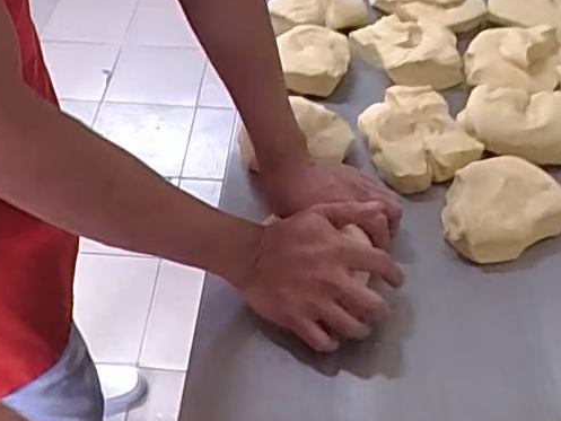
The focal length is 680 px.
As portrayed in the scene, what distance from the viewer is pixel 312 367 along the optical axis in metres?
0.581

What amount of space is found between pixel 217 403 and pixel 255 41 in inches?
14.53

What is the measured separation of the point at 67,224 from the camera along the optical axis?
0.500m

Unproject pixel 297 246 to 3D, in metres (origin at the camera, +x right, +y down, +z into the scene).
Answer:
(0.014, 0.031, 0.586)

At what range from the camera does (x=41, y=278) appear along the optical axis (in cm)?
76.6

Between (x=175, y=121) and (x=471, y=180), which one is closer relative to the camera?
(x=471, y=180)

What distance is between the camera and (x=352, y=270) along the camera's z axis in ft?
1.935

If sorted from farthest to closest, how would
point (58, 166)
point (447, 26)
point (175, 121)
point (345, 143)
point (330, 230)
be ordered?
point (175, 121)
point (447, 26)
point (345, 143)
point (330, 230)
point (58, 166)

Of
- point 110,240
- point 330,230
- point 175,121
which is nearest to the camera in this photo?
point 110,240

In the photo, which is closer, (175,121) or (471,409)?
(471,409)

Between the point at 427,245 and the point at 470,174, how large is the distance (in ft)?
0.276

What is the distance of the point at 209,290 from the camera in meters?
0.590

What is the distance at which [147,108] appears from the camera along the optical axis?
2224 millimetres

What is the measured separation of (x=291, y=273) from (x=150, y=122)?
61.67 inches

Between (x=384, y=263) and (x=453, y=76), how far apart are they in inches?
13.70

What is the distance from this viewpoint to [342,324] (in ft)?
1.890

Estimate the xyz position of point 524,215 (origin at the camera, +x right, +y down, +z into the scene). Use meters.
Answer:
(0.226, 0.004, 0.652)

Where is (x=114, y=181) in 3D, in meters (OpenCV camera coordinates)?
(-0.122, -0.022, 0.494)

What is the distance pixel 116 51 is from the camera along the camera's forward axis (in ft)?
7.146

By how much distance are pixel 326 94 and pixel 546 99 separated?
24.4 centimetres

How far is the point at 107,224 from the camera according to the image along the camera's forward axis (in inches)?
20.25

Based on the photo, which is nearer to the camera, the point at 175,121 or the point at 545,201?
the point at 545,201

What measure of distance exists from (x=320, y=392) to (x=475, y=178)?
26.4 centimetres
